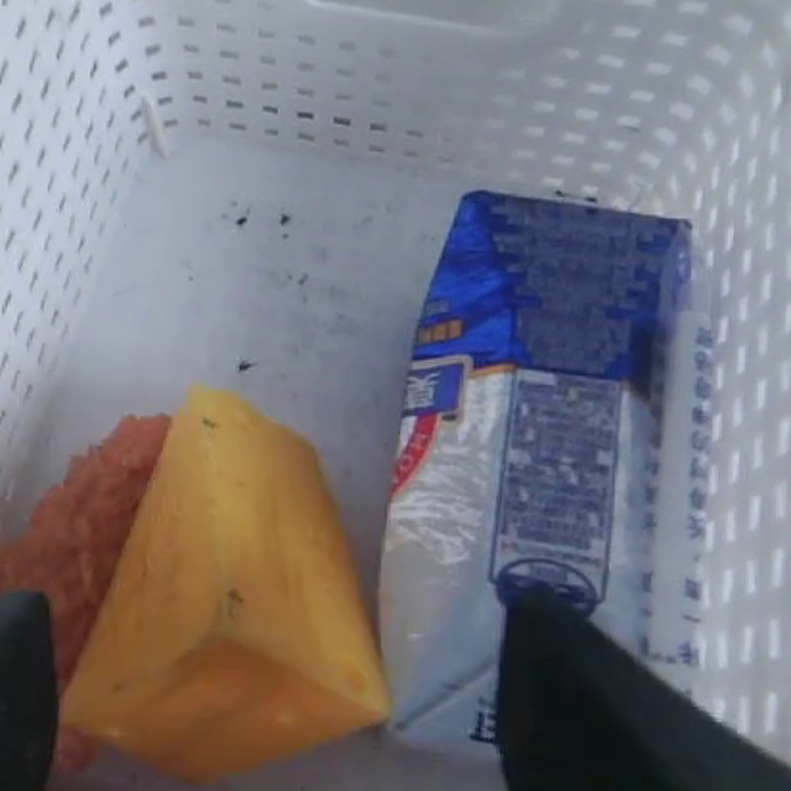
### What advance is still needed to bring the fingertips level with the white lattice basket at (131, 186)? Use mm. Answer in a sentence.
The white lattice basket at (131, 186) lies ahead of the gripper tips, along the gripper axis, by 139 mm.

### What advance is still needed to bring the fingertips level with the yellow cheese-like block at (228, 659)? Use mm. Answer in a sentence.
The yellow cheese-like block at (228, 659) lies ahead of the gripper tips, along the gripper axis, by 20 mm.

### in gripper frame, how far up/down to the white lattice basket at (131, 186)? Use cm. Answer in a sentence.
The up/down offset of the white lattice basket at (131, 186) from the tool axis, in the gripper's own frame, is 4.1 cm up.

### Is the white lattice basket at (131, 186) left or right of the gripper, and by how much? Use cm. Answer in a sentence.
The arm's lateral step to align the jaws with the white lattice basket at (131, 186) is 3.5 cm to the left.

